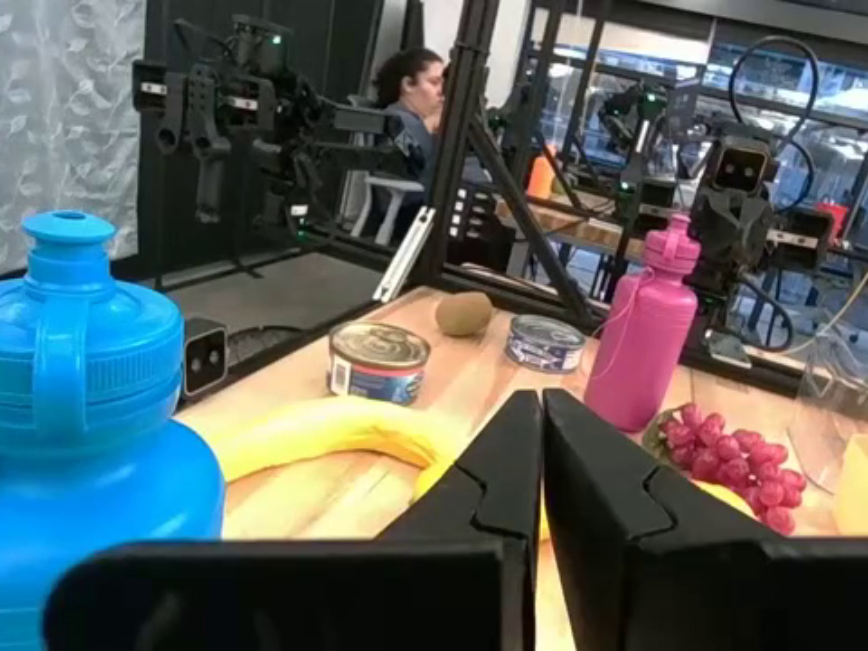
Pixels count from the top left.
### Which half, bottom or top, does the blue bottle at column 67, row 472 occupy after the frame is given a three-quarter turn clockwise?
Bottom

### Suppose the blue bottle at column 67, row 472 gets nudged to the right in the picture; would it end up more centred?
Yes

